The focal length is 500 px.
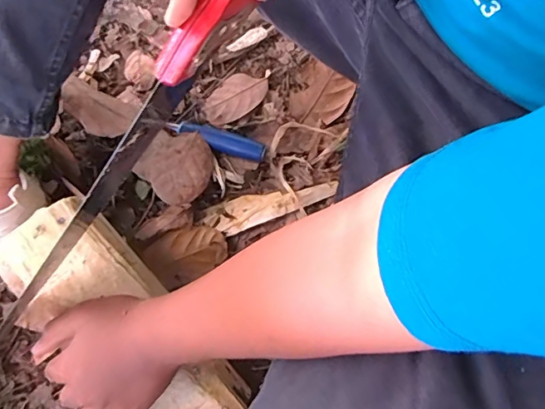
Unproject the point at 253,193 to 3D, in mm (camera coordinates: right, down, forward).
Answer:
(-22, -13, 592)

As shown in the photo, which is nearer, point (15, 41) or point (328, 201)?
point (15, 41)

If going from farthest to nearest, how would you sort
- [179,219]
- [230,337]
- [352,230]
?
[179,219] → [230,337] → [352,230]

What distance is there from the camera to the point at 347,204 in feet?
0.895

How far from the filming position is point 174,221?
0.566m

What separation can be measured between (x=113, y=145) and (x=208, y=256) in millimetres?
175

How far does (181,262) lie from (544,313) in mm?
451

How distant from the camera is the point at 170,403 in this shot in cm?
45.9

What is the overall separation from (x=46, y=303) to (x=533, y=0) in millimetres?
435

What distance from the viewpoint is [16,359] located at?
54.0cm

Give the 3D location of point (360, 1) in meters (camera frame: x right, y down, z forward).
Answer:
(0.070, -0.160, 0.394)

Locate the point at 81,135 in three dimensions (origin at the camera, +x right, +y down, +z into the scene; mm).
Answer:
(-223, -81, 583)

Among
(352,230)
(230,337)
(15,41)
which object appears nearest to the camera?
(352,230)

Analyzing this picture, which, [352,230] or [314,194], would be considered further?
[314,194]

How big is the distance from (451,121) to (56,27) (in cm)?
33.6

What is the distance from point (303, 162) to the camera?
0.598m

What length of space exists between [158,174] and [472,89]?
360 mm

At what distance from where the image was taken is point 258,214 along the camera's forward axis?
23.14 inches

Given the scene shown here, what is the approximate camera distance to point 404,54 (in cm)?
33.9

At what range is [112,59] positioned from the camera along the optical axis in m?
0.647

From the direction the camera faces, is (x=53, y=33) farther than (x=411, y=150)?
Yes

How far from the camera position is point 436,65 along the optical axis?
0.315m

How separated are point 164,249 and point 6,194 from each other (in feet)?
0.563
